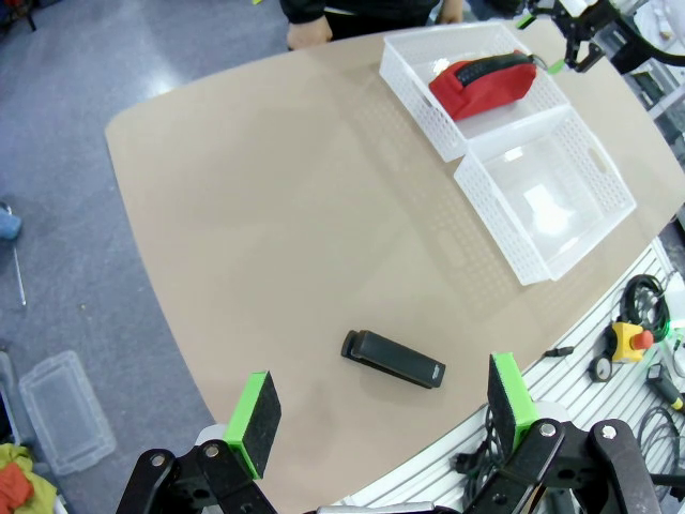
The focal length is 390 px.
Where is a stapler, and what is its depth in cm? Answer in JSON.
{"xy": [393, 359], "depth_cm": 41.1}
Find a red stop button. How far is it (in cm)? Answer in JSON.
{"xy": [636, 341], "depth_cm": 61.5}
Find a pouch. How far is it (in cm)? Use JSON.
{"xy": [482, 85], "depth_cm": 52.0}
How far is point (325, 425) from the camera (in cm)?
41.8
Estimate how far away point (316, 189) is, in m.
0.503
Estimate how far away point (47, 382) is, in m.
1.110
